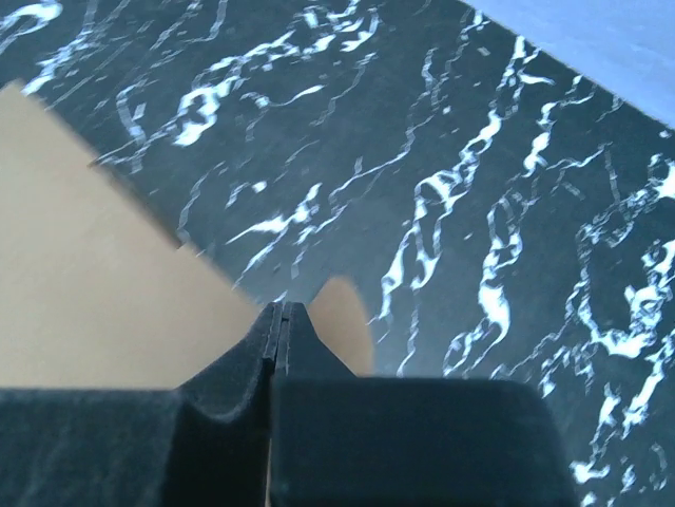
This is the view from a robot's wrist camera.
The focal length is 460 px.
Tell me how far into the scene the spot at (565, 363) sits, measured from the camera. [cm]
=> Approximately 27.6 cm.
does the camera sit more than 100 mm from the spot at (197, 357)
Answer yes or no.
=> Yes
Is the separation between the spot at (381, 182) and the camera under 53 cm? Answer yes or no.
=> Yes
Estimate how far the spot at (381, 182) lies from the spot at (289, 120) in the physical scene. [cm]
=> 7.0 cm
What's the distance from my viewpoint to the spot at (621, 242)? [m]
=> About 0.299 m.
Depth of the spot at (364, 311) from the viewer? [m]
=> It's roughly 0.269 m from the lens.
